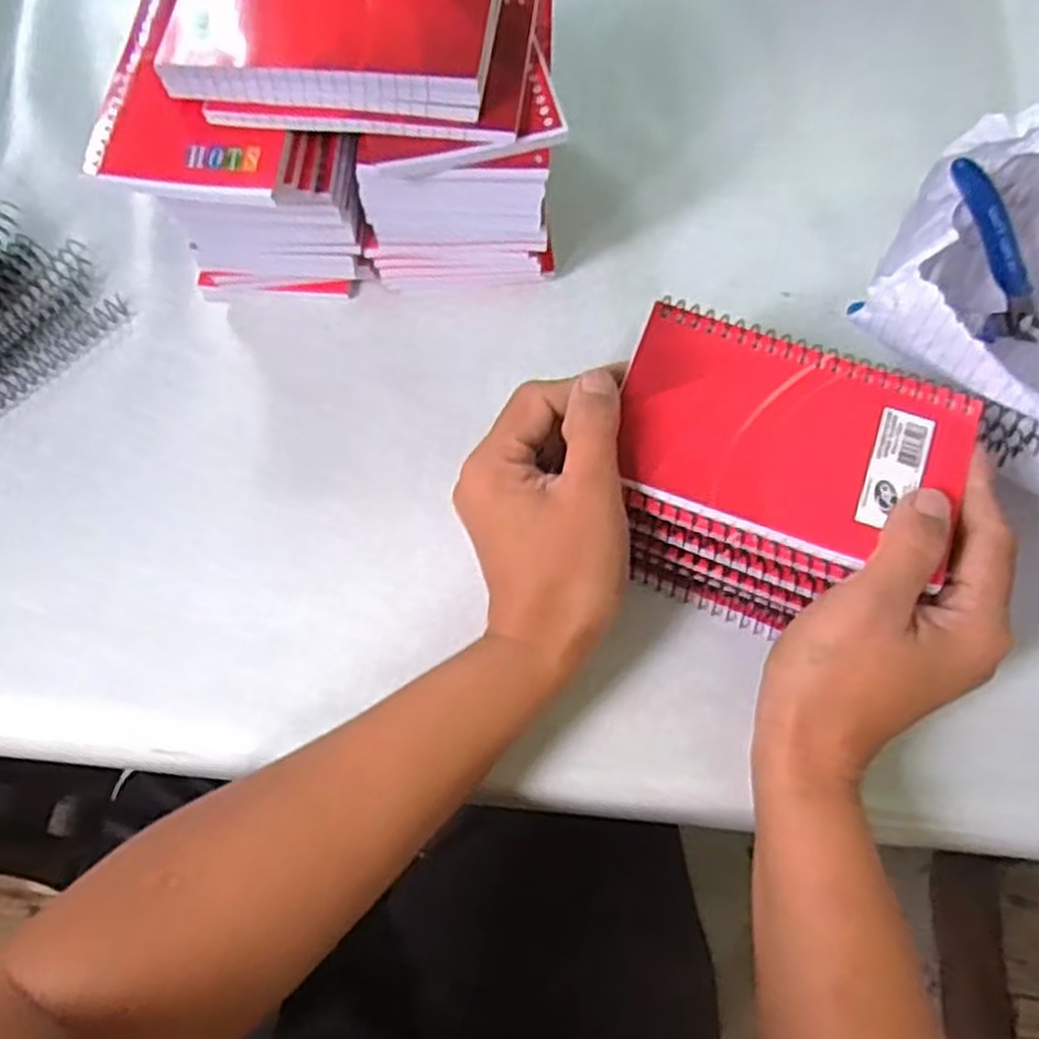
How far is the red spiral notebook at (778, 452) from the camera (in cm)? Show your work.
Opposite edges: (622, 397), (962, 505)
Physical span ≈ 13.7 cm
Span in pixels = √((962 − 622)² + (505 − 397)²) = 357 px
Focal length ≈ 810 px
Depth = focal length × physical span ÷ span in pixels = 810 × 13.7 ÷ 357 = 31.1 cm
